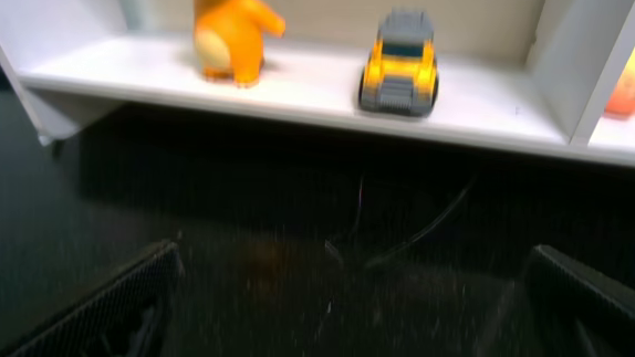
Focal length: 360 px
- Does the orange plush toy @ [233, 16] appear on the right-hand side relative to the gripper? Return a boolean.
= False
- Does the yellow truck @ [401, 76] appear on the right-hand side relative to the gripper? Return a boolean.
= True
- how far away is the yellow truck @ [401, 76] from the camera in this shot
Answer in centimeters. Just the number.
= 26.6
